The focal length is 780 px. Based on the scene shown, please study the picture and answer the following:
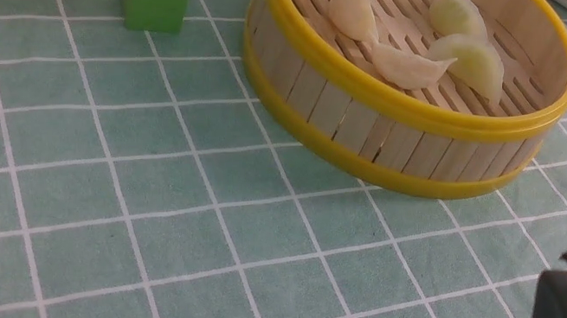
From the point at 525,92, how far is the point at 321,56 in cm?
16.9

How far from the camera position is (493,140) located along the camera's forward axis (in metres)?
0.459

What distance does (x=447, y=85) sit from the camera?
0.523 meters

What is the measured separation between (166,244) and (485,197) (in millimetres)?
223

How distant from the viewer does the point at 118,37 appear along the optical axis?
0.501m

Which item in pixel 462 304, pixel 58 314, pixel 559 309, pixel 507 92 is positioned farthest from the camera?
pixel 507 92

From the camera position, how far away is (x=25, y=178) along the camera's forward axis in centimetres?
40.4

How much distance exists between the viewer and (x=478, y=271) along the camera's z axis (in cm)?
46.3

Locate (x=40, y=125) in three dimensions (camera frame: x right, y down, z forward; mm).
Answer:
(-132, -18, 431)

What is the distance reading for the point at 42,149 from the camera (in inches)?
16.51

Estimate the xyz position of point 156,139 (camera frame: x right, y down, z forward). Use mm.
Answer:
(-73, -11, 453)

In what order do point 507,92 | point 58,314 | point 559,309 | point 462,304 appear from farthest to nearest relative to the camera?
point 507,92 → point 462,304 → point 58,314 → point 559,309

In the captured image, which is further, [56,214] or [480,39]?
[480,39]

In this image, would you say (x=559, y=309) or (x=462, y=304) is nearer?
(x=559, y=309)

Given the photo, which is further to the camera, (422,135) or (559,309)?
(422,135)

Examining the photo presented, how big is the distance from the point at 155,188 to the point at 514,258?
0.734ft

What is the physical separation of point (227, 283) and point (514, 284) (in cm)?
18.0

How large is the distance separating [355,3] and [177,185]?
172 millimetres

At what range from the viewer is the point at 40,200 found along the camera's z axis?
1.304 feet

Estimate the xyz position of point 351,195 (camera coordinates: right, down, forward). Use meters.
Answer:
(0.041, 0.022, 0.472)

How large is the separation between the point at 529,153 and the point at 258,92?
0.181 metres

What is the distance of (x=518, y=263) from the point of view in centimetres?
47.9

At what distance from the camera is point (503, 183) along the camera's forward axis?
52.0cm
